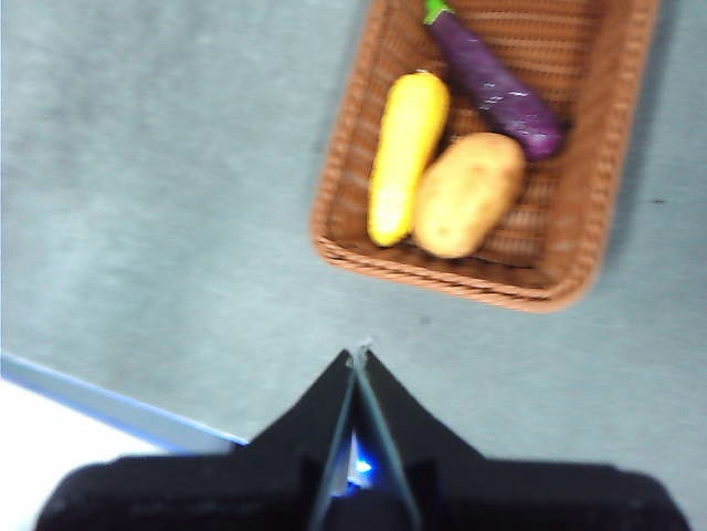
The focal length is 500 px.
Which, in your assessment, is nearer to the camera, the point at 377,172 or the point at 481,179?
the point at 481,179

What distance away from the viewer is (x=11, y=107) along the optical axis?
550mm

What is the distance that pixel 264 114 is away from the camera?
45.8 centimetres

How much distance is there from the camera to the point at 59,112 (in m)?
0.528

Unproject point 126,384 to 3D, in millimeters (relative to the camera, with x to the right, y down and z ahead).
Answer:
(-208, 106, 442)

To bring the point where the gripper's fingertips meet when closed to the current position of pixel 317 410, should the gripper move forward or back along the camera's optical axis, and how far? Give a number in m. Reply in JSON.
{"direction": "back", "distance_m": 0.040}

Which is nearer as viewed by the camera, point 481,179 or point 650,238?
point 481,179

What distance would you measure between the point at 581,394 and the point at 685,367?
0.224 feet

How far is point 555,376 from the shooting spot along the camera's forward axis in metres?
0.353

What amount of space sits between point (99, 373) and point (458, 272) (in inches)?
13.28

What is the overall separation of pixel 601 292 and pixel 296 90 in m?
0.307

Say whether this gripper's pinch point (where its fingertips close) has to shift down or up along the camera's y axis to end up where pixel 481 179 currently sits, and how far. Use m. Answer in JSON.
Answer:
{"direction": "up", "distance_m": 0.080}

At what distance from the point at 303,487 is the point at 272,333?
0.362m

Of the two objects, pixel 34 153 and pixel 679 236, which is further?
pixel 34 153

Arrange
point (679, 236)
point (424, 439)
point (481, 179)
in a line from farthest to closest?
1. point (679, 236)
2. point (481, 179)
3. point (424, 439)

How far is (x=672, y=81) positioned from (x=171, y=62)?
1.453 ft

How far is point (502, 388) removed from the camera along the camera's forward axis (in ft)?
1.183

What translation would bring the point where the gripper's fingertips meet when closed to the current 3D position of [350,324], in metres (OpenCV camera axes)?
(-0.009, 0.023, 0.265)

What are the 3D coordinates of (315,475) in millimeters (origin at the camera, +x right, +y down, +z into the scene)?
(-7, 29, 69)

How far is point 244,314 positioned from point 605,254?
11.30 inches

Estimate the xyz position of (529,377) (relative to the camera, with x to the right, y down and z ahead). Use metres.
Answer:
(0.120, 0.081, 0.357)

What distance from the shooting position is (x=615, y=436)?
0.337m

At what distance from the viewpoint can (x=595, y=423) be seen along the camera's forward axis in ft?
1.119

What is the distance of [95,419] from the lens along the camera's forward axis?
44.3 cm

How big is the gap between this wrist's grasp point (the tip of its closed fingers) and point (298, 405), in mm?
40

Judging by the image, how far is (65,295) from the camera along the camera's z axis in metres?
0.479

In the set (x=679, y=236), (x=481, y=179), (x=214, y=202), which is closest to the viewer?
(x=481, y=179)
